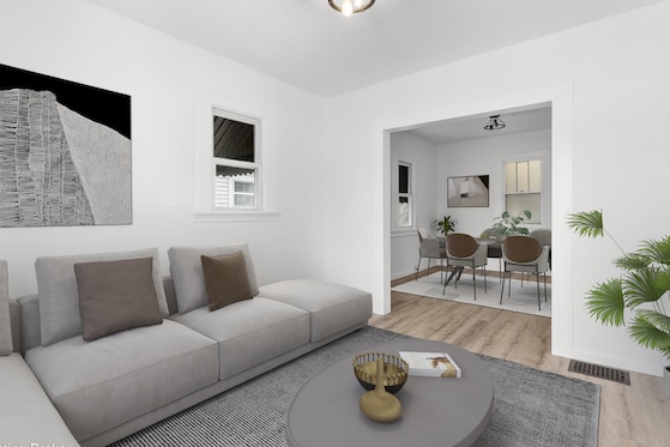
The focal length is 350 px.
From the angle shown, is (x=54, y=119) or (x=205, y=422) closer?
(x=205, y=422)

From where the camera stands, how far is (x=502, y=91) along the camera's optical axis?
11.2 ft

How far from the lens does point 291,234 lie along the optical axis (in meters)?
4.34

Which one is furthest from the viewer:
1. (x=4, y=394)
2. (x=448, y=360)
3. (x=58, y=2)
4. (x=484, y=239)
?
(x=484, y=239)

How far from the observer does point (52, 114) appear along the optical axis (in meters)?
2.40

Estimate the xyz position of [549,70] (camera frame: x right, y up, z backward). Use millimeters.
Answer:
(1888, 1358, -3161)

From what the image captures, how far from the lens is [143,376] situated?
181 centimetres

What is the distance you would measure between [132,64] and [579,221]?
3863 millimetres

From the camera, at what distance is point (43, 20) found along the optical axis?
234 cm

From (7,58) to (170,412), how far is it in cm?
250

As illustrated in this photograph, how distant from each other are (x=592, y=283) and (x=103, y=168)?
159 inches

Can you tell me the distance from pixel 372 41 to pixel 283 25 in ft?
2.73

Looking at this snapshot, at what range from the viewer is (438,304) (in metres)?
4.72

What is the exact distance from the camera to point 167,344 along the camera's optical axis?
2.02 metres

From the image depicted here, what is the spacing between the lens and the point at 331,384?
5.66ft

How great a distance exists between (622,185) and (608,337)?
48.0 inches

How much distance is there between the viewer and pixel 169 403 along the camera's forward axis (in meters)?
2.00

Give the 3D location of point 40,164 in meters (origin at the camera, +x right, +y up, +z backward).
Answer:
(-2.05, 0.41, -2.35)

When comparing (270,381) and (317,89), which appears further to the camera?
(317,89)

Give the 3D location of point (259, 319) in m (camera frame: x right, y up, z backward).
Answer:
(-0.55, -0.69, -2.53)

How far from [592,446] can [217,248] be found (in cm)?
276

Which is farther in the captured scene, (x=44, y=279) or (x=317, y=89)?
(x=317, y=89)

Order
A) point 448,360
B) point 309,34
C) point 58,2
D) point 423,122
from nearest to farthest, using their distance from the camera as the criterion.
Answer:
point 448,360, point 58,2, point 309,34, point 423,122
